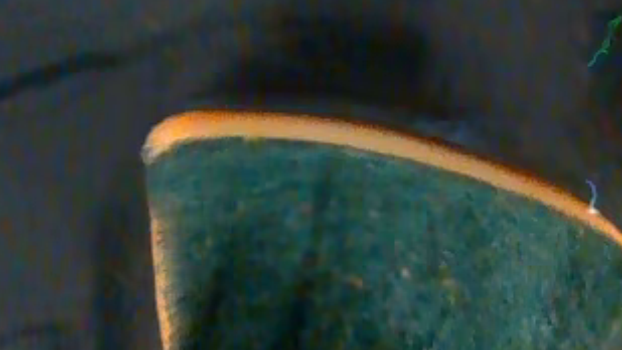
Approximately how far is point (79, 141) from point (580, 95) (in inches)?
2.74

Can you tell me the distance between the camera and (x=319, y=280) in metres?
0.074

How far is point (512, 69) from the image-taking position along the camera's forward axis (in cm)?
8.9

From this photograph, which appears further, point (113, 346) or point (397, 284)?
point (113, 346)

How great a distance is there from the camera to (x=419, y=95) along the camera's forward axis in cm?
9.0

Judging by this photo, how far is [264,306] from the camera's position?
7.5cm

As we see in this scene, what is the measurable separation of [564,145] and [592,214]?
0.034ft

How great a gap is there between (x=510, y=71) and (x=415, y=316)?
38mm

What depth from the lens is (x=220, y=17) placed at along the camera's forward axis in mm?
88

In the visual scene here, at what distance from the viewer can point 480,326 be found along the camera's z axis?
7.4cm

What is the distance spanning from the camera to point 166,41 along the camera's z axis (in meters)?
0.089

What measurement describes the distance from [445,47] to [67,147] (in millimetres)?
53

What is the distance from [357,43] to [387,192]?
25mm

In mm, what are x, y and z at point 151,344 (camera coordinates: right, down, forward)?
(-23, 25, 98)

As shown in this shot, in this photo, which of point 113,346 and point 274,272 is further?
point 113,346

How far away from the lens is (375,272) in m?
0.073

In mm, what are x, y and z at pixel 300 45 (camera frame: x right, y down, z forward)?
(-1, -18, 89)

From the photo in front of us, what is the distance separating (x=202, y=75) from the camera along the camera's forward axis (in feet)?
0.294

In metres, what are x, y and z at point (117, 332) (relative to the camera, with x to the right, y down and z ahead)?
(-0.028, 0.023, 0.098)

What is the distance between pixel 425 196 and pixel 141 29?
4.4cm
